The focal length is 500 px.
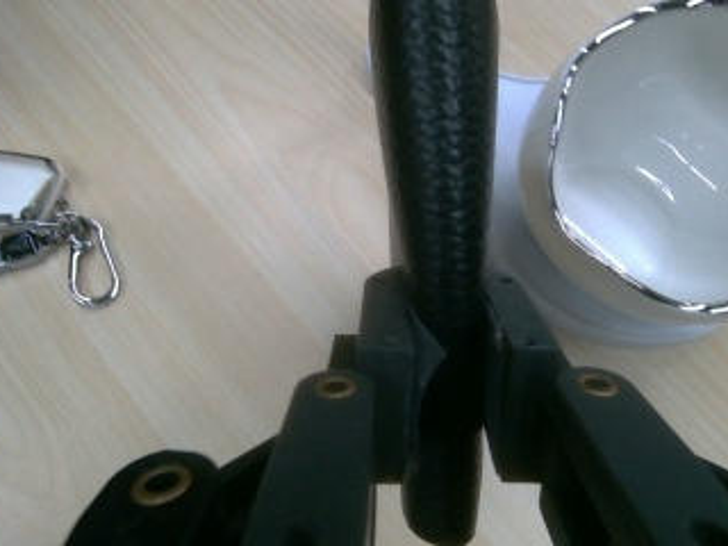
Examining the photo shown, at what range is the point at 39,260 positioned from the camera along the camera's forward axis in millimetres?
250

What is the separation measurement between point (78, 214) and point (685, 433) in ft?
1.059

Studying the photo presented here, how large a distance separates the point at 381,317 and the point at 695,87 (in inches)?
8.27

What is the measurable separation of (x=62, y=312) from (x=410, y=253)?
218 millimetres

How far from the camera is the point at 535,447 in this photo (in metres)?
0.076

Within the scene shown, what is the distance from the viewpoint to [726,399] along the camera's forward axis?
0.242 meters

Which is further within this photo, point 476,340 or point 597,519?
point 476,340

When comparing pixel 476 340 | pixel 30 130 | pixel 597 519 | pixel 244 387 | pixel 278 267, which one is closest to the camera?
pixel 597 519

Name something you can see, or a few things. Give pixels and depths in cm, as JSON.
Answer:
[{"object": "black textured strap", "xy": [435, 137], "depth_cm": 8.1}, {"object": "white bowl", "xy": [706, 146], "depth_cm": 22.1}]

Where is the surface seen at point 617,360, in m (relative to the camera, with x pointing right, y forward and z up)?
(0.131, 0.246, -0.045)

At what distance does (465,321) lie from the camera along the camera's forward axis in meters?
0.089

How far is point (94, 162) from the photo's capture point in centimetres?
27.3

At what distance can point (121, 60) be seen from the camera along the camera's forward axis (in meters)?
0.297

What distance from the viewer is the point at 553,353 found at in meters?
0.074

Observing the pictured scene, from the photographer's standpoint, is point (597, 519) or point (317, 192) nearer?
point (597, 519)

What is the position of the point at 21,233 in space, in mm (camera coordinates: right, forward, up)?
(-163, 245, 19)

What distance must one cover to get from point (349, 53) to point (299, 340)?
0.599 feet

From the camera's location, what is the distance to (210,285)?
251 mm
